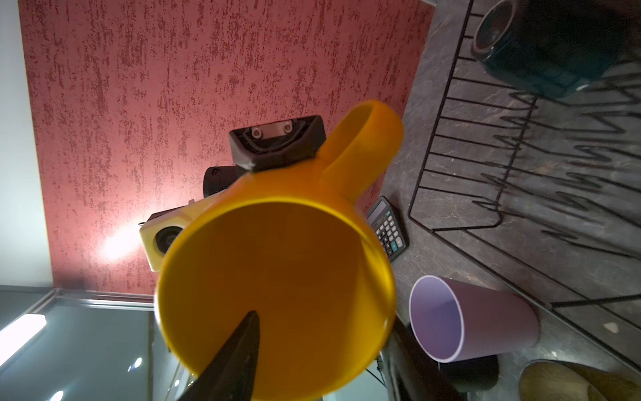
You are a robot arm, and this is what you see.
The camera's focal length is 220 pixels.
Shift the hand to face the teal mug located at (541, 52): how much over and up or down? Tell me briefly.
Slide 220 mm to the right and 108 mm up.
How far does the hand have to reach forward to get level with the teal mug located at (541, 52)? Tell me briefly.
The teal mug located at (541, 52): 196 mm.
